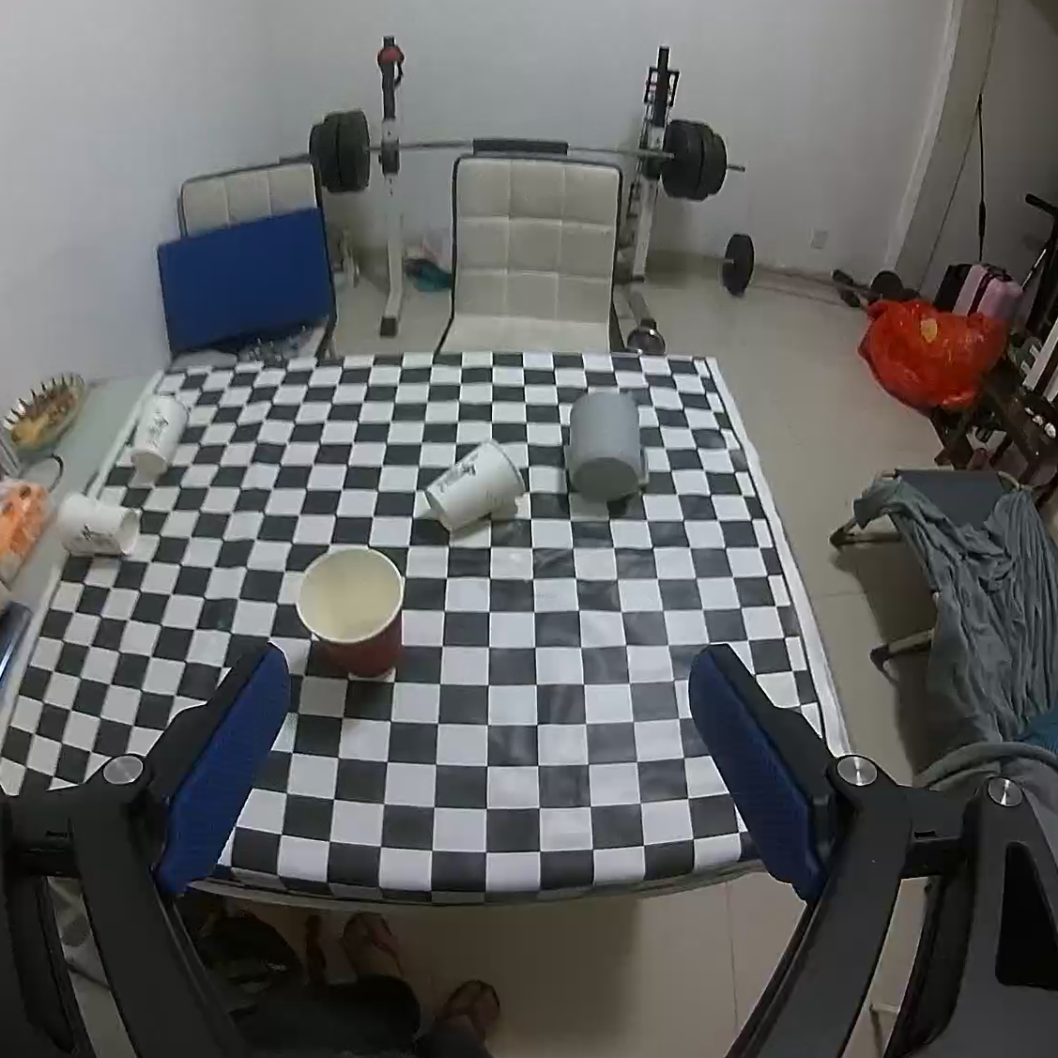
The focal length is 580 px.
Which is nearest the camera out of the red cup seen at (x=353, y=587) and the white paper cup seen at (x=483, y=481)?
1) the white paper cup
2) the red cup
2
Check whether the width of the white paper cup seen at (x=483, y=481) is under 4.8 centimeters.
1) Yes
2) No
2
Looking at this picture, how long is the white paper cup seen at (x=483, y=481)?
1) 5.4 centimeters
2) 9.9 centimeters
2
